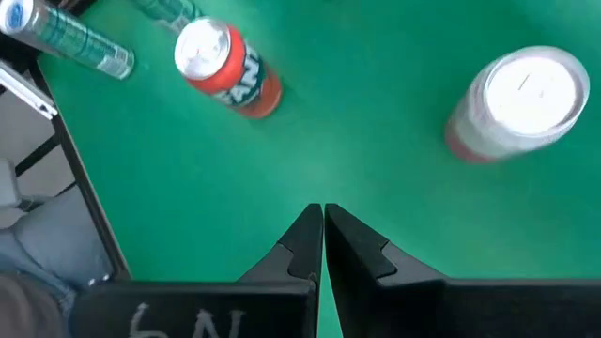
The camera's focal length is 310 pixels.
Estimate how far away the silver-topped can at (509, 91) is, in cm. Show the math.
Physical size: about 6.4 cm
Edge pixels: (496, 59), (534, 149)
Size in pixels = sqrt((534 - 496)^2 + (149 - 59)^2) = 98 px
Depth = focal length * physical size / size in pixels = 310 * 6.4 / 98 = 20.2 cm
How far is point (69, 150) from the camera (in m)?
0.453
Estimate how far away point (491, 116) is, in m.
0.197
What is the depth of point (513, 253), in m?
0.287
